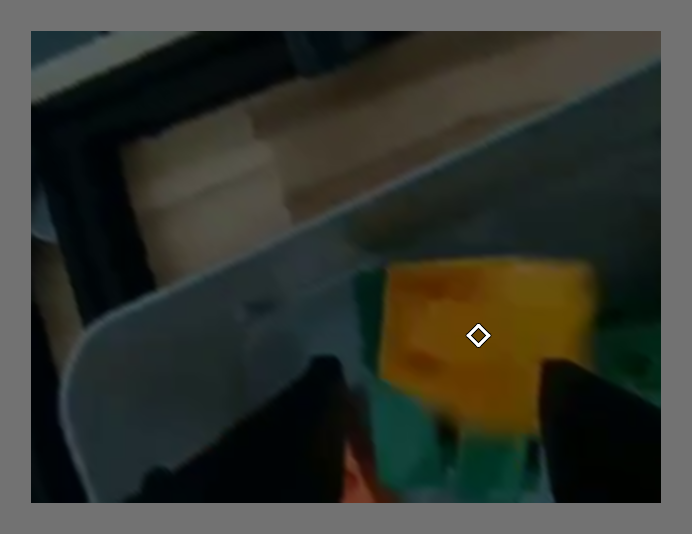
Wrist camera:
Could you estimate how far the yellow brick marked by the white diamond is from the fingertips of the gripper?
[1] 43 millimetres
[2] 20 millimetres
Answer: 1
